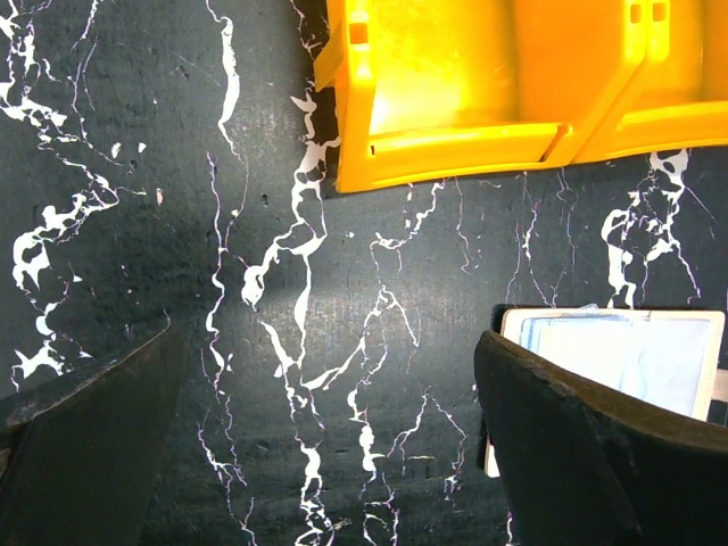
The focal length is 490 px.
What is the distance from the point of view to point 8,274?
22.1cm

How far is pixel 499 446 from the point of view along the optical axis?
0.13m

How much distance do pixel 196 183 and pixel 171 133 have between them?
0.085 feet

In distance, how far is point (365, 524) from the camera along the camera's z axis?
293 mm

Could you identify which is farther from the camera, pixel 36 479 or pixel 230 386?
pixel 230 386

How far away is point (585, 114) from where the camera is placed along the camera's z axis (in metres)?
0.23

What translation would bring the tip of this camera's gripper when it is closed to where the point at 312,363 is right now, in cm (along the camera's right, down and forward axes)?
(-1.7, 3.0, 11.9)

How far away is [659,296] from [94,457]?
0.33 m

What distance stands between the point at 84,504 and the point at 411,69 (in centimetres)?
23.4

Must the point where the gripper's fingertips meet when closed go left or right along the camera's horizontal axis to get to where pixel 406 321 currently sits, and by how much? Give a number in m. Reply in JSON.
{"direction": "right", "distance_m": 0.035}

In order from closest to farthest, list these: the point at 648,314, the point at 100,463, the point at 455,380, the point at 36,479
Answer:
the point at 36,479
the point at 100,463
the point at 455,380
the point at 648,314

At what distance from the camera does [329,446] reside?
0.28 meters

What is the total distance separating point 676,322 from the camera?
0.32 meters

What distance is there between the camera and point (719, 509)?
0.06 metres

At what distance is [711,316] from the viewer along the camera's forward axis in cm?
32.6

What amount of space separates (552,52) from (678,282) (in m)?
0.18

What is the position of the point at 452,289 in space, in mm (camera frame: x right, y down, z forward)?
(49, 9, 283)

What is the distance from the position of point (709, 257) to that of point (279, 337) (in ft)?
0.91

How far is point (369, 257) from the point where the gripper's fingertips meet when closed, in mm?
122

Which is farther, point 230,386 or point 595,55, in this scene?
point 230,386

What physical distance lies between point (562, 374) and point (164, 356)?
0.324 feet

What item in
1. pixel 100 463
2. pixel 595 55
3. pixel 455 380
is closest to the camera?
pixel 100 463

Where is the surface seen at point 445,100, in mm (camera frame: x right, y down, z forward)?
(42, -90, 260)

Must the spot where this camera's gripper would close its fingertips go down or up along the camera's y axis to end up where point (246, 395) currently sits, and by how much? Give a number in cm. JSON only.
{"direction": "down", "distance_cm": 4.7}

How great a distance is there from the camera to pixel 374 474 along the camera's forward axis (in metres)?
0.29

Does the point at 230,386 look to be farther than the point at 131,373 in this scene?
Yes

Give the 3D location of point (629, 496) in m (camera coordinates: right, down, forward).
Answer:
(0.039, 0.033, 0.074)
